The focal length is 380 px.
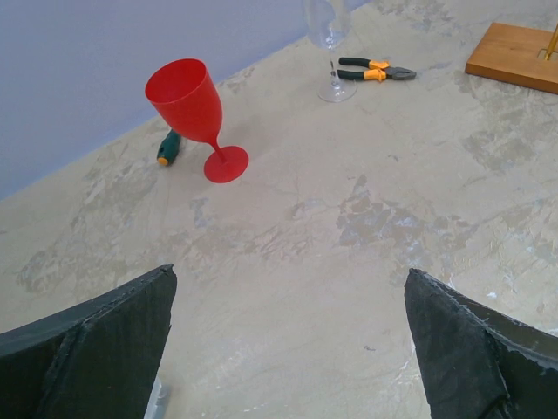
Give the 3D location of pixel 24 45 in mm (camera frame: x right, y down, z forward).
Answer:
(-369, -238, 576)

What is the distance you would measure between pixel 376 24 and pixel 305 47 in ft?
0.48

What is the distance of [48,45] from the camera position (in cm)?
58.8

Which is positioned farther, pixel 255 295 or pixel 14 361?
pixel 255 295

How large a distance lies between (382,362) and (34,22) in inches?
25.62

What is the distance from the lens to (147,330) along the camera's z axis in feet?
0.40

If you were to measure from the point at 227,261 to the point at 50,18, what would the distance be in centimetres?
43.6

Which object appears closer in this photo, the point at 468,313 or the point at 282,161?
the point at 468,313

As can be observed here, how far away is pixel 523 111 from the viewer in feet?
1.71

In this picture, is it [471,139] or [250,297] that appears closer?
[250,297]

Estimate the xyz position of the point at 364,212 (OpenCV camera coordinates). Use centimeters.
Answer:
(11.5, 0.4, 49.7)

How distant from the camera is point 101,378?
96mm

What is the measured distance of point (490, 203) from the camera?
456 millimetres

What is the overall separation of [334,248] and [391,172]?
0.14m

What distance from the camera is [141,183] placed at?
631mm

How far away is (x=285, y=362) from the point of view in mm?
416

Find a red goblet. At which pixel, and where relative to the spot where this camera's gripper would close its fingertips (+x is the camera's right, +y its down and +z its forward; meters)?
(193, 109), offset (-0.109, -0.148, 0.322)

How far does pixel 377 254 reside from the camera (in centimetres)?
45.9
